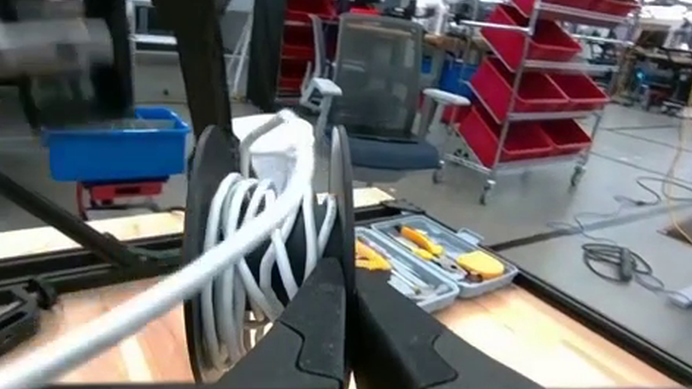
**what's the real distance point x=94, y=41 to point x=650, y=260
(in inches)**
Around 128.0 in, point to point.

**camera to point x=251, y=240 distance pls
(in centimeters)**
The camera is 11.4 cm from point x=251, y=240.

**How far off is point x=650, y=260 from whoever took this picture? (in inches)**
I'd estimate 111.5 in.

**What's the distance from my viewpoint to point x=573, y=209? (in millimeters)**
Looks like 3423 mm.

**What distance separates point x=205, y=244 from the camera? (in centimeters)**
Around 11.6 cm.

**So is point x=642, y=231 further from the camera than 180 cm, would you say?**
Yes

